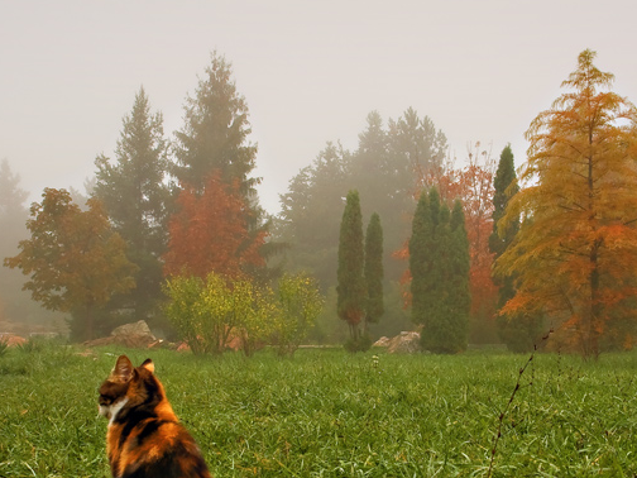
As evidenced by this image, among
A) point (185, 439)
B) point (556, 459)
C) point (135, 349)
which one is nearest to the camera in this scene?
point (185, 439)

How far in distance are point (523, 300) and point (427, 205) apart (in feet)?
35.0

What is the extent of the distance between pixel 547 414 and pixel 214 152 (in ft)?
122

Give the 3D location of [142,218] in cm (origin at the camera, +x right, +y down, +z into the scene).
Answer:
(-1181, -118, 3823)

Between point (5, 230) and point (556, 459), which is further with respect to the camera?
point (5, 230)

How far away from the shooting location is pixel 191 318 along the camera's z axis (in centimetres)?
1521

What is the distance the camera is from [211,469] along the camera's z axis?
11.1ft

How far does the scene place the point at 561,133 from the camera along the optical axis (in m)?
13.6

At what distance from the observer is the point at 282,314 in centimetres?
1527

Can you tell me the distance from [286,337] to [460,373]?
7.16 meters

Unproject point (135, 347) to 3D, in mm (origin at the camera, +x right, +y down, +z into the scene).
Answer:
(-7989, 4859, 24225)

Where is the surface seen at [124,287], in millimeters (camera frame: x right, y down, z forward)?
(-10541, 2819, 30557)

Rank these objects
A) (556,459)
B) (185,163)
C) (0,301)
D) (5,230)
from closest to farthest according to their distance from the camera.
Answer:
(556,459) → (185,163) → (0,301) → (5,230)

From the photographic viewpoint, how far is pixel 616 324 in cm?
1425

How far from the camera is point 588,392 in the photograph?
594 centimetres

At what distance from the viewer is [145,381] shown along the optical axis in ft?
8.15

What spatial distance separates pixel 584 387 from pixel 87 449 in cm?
561

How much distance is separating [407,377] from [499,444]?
4.58 meters

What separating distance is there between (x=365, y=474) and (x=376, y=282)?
20936 millimetres

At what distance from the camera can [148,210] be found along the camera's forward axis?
127 feet

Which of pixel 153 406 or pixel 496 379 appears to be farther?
pixel 496 379

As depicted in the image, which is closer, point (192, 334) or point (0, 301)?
point (192, 334)

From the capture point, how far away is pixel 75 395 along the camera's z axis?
21.8 ft
